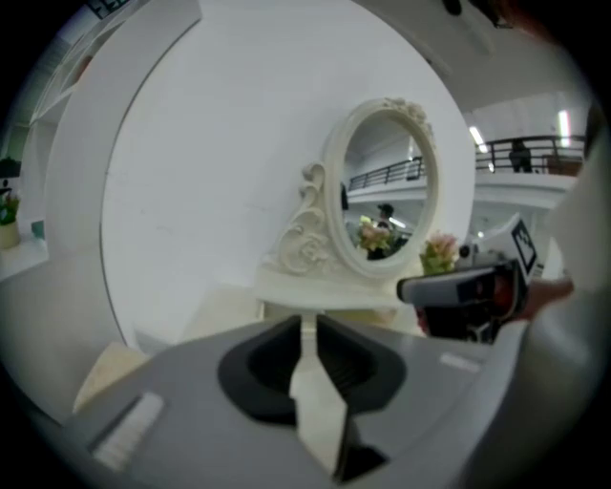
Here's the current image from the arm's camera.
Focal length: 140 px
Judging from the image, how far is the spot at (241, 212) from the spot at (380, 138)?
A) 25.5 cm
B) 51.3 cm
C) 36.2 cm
B) 51.3 cm
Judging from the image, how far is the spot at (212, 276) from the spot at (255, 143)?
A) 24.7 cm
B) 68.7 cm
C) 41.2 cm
C) 41.2 cm
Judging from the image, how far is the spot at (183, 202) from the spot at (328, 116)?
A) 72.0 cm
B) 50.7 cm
B) 50.7 cm
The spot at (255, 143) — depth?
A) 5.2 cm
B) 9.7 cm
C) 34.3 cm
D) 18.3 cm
C) 34.3 cm
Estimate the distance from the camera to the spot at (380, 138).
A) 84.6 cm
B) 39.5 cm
B) 39.5 cm
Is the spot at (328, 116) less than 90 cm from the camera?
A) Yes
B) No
A) Yes
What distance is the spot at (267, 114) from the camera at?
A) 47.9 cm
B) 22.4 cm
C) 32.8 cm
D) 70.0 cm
C) 32.8 cm
